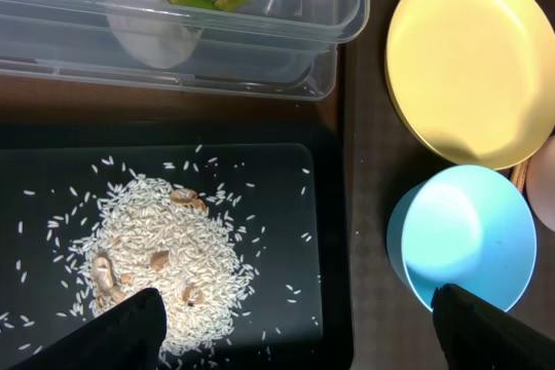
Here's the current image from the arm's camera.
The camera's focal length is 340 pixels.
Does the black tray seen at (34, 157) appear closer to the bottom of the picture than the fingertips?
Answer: No.
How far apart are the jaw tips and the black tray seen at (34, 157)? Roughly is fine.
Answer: 9 inches.
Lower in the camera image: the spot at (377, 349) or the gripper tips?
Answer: The spot at (377, 349).
